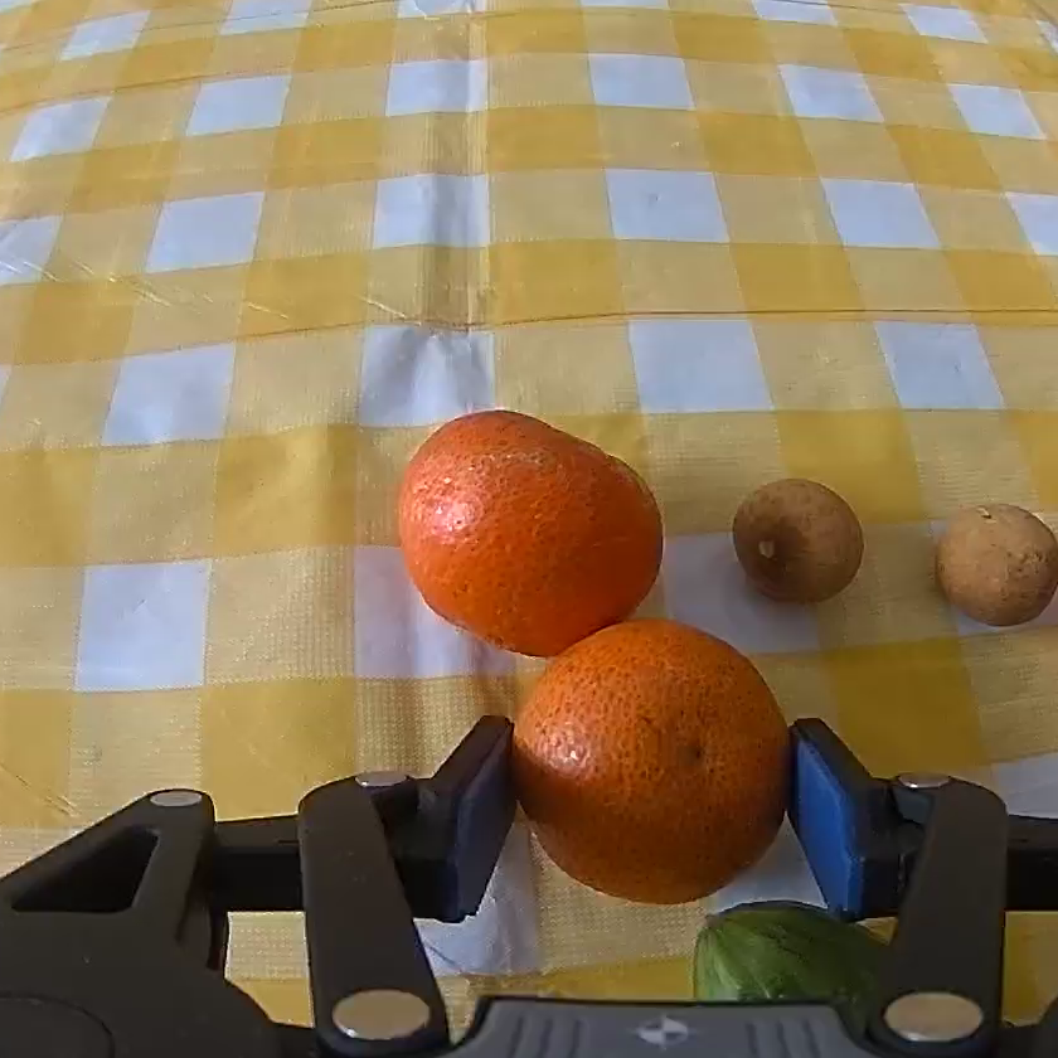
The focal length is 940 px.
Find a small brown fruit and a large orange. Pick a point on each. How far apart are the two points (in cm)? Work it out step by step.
Small brown fruit: pixel (799, 544), depth ≈ 18.2 cm
Large orange: pixel (653, 737), depth ≈ 13.2 cm
Gap across the image ≈ 3.8 cm
Depth gap = 18.2 − 13.2 = 5.0 cm
Straight-line distance = √(gap across the image² + depth gap²) = √(3.8² + 5.0²) = 6.3 cm
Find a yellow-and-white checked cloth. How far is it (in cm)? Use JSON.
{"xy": [78, 266], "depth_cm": 21.4}
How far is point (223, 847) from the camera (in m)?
0.090
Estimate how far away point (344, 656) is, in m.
0.176
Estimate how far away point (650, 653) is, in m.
0.142
